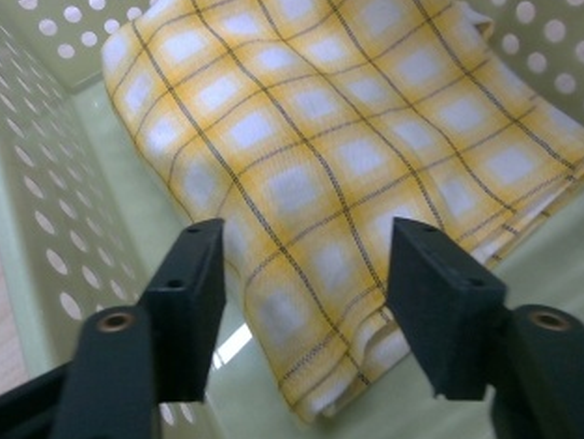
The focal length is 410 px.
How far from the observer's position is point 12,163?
0.12m

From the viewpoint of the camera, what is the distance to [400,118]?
16.6 cm

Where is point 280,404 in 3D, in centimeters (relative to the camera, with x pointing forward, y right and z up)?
(15.0, -0.4, -6.9)

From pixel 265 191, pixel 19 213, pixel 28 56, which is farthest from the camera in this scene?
pixel 28 56

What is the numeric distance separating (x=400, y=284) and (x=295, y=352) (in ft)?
0.13

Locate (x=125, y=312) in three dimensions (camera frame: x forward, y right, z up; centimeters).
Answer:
(6.7, -2.8, -1.6)

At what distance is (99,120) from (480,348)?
0.23m

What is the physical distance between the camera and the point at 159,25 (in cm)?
17.4

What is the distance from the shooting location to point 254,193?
131mm

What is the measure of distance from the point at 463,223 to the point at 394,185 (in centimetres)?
3.1

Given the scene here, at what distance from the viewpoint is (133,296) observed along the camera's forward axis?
15.0 centimetres

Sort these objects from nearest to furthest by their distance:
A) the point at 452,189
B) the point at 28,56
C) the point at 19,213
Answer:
the point at 19,213 < the point at 452,189 < the point at 28,56

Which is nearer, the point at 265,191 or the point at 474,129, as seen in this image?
the point at 265,191

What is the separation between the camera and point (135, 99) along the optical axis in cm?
17.2

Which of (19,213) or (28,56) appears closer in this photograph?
(19,213)

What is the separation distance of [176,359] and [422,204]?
10.6cm

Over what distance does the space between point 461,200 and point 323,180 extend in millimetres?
58

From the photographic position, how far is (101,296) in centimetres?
12.5

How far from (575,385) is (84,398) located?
62 millimetres

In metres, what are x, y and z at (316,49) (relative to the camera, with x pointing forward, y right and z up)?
(0.185, 0.011, 0.078)

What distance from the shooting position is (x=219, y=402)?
0.503 ft

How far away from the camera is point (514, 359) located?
6.4cm

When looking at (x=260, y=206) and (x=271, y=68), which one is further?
(x=271, y=68)
